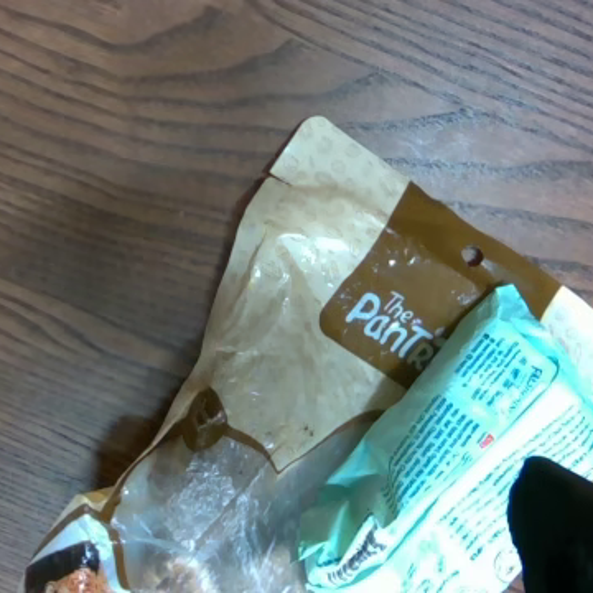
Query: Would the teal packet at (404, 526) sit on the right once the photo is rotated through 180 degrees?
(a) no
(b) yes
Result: a
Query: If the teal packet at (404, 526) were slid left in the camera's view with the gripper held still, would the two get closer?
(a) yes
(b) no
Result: a
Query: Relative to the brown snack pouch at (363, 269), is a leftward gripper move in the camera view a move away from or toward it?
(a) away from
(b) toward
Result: a
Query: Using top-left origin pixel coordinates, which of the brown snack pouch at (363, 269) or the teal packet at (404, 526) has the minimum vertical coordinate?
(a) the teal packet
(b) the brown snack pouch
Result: b
